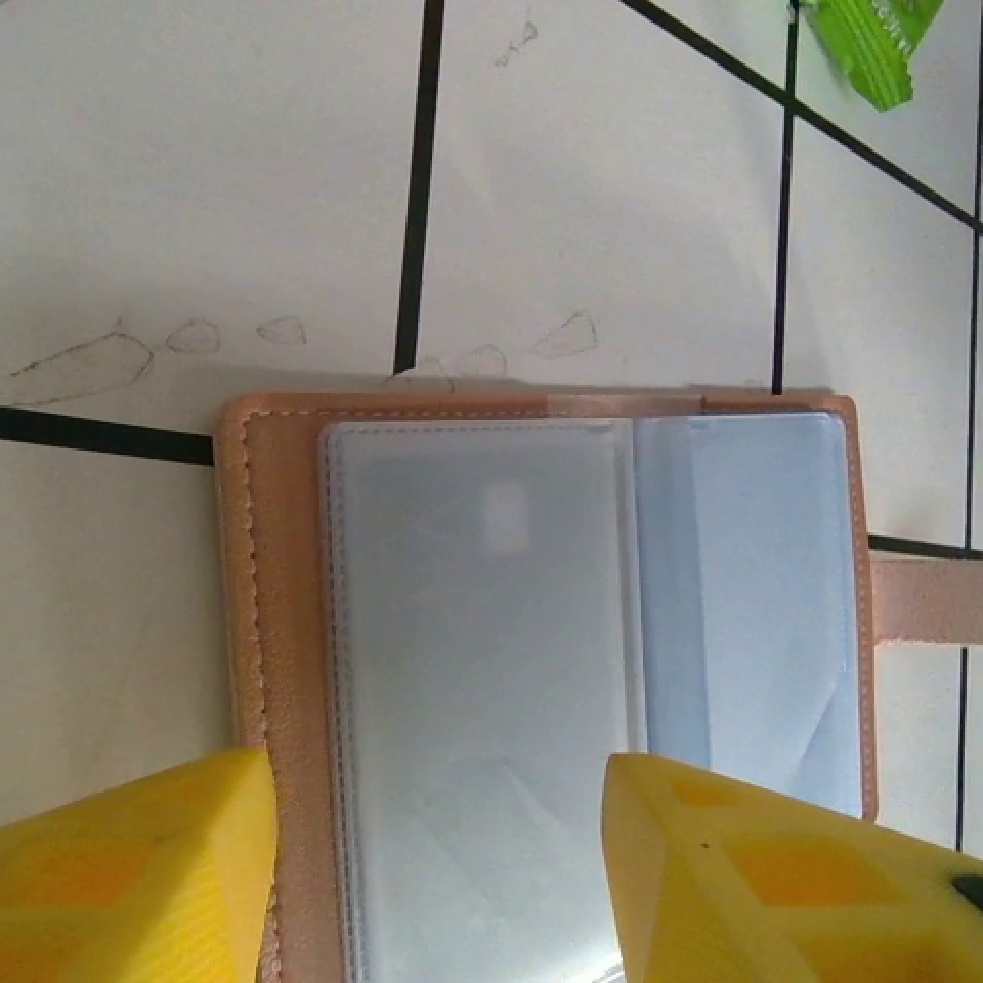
[request] Is the tool tip left of the green packet?
(A) Yes
(B) No
[reply] A
[request] Determine the axial distance between the fingertips and the green packet.
(A) 5.7 in
(B) 3.8 in
(C) 8.4 in
[reply] A
[request] Please report the up or down distance, in the wrist camera image, between the gripper's pointing line and the green packet.
(A) up by 3.3 in
(B) down by 3.3 in
[reply] A
